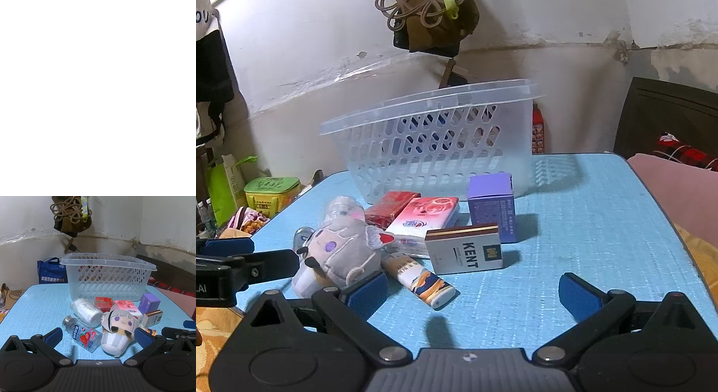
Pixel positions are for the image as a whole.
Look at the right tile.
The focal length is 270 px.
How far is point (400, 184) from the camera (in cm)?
32.3
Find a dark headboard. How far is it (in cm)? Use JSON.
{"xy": [695, 120], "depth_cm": 65.4}
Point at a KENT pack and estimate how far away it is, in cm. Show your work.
Position in the image: (466, 254)
Opposite edges: (428, 253), (500, 244)
Size in pixels = sqrt((500 - 428)^2 + (253 - 244)^2) = 73 px
Real size: about 5.5 cm
Distance = focal length * real size / size in pixels = 270 * 5.5 / 73 = 20.3 cm
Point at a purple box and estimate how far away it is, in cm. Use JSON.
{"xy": [492, 204], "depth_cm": 21.5}
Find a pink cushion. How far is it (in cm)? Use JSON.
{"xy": [701, 200], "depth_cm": 49.8}
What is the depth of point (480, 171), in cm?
29.4
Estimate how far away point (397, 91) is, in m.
0.944
